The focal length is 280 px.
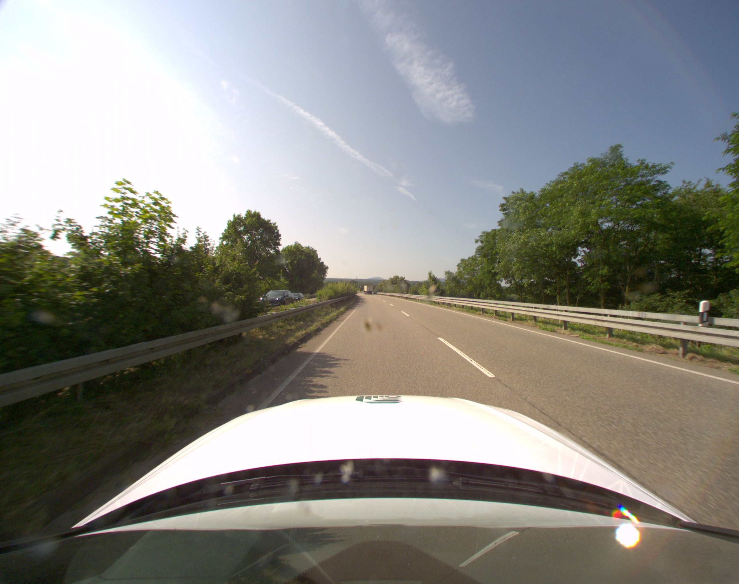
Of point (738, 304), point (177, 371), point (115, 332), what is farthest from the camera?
point (738, 304)

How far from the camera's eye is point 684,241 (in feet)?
86.5

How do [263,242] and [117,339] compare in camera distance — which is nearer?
[117,339]

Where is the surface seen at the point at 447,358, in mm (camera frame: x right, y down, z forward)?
(1648, 1510, 6237)

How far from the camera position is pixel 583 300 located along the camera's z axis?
1126 inches

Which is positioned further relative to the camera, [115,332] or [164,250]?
[164,250]

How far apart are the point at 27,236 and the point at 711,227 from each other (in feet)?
81.9

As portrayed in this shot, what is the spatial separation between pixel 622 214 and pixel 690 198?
1022 cm

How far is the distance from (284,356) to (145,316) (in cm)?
322

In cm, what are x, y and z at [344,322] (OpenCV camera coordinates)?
(-150, 157, 1374)

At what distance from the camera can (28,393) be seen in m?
2.58

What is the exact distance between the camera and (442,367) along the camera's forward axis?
5.47m

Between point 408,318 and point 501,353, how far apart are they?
8468 mm

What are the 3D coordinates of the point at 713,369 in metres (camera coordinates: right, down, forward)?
(6.22, 1.42, 5.07)

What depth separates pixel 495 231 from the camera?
108ft

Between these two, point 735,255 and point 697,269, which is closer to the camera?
point 735,255

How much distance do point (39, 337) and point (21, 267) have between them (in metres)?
0.68

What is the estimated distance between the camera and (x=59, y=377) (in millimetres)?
2828

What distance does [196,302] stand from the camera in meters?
4.46

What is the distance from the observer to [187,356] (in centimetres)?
497

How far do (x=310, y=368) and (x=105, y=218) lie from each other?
4.10 m

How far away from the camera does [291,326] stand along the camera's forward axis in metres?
10.2

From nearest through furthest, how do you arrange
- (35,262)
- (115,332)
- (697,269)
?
(35,262), (115,332), (697,269)
